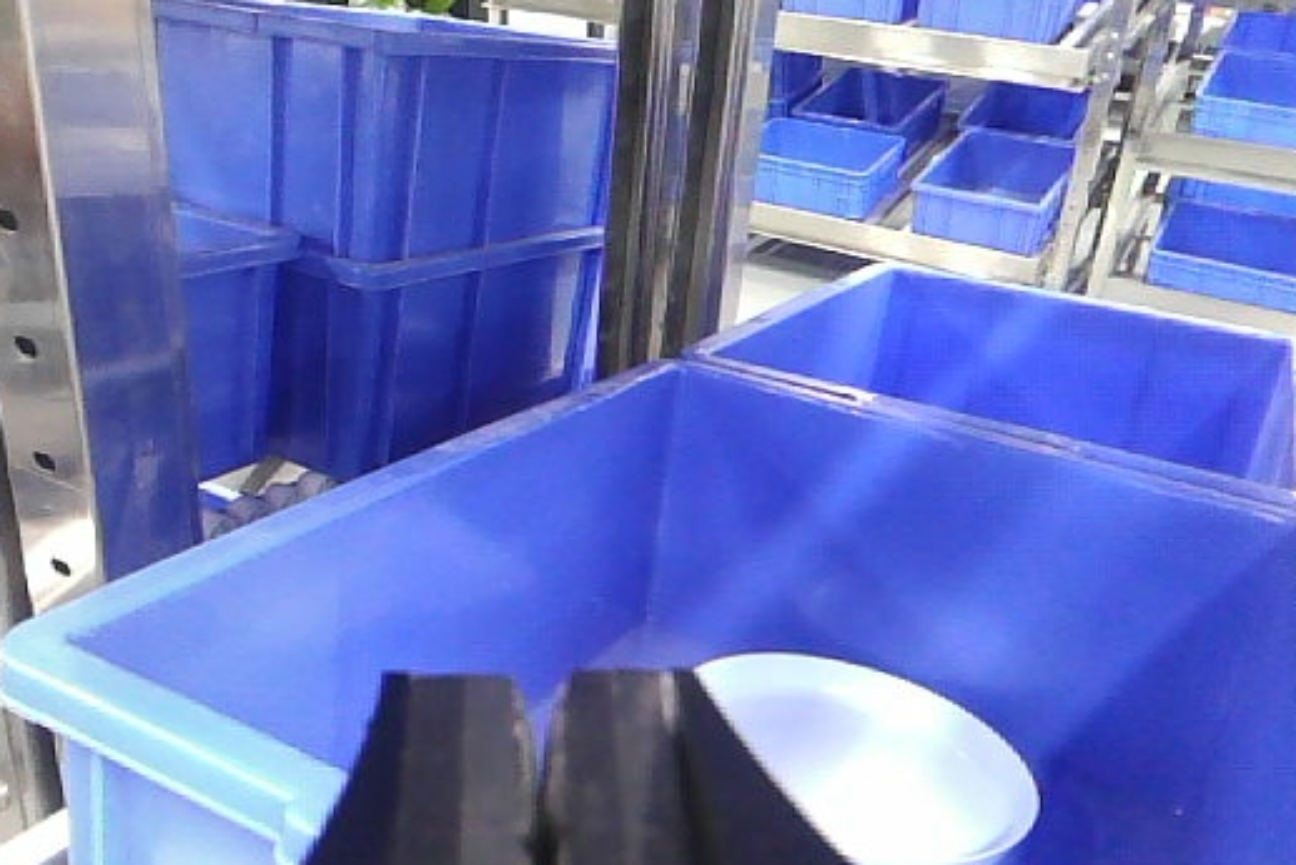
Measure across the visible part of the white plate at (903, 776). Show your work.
Physical size ≈ 14.5 cm
Opposite edges: (780, 653), (991, 864)
Size in pixels = √((991 − 780)² + (864 − 653)²) = 298 px
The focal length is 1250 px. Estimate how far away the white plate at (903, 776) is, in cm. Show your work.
Depth = focal length × physical size / size in pixels = 1250 × 14.5 / 298 = 60.8 cm
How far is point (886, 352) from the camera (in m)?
1.063
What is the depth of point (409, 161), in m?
0.842
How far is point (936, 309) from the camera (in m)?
1.079
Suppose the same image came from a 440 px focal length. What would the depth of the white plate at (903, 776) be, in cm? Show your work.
Depth = focal length × physical size / size in pixels = 440 × 14.5 / 298 = 21.4 cm
